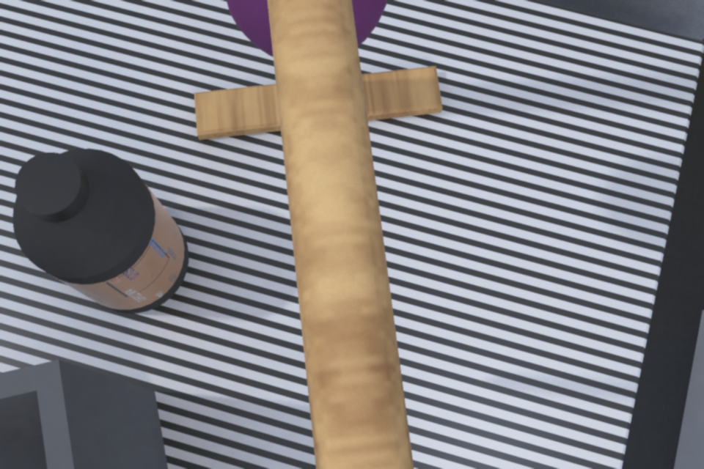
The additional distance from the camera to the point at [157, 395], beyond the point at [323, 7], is 30.7 cm.
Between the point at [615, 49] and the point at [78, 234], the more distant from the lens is the point at [615, 49].
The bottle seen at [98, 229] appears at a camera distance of 40.6 cm.
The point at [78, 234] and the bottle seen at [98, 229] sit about 0.9 cm from each other.
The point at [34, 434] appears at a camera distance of 49.3 cm.
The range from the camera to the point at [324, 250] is 18.7 cm.
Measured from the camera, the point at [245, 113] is 54.3 cm away.
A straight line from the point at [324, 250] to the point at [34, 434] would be 37.3 cm long.
